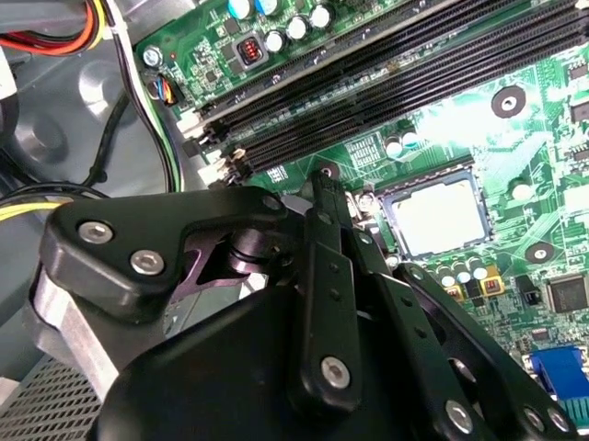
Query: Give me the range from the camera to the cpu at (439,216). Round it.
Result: That's 16 centimetres.
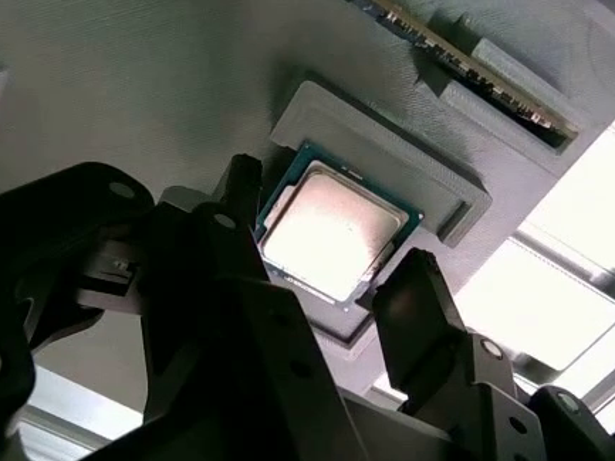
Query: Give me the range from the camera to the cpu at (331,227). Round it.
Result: That's 15 centimetres.
